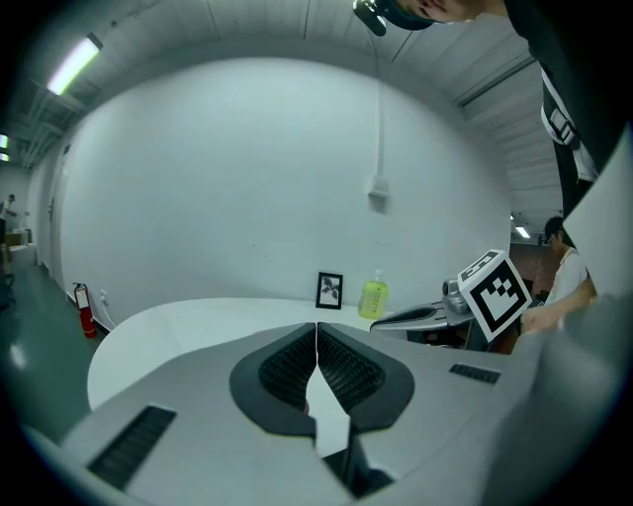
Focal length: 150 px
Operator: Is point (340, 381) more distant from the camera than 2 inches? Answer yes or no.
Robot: yes
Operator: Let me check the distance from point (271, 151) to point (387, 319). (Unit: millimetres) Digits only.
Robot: 765
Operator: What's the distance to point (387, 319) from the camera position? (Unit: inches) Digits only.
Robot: 8.0
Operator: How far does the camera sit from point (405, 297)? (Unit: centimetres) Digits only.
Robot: 75.9
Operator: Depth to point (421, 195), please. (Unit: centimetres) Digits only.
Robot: 74.2
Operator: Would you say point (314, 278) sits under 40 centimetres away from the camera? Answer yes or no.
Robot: no
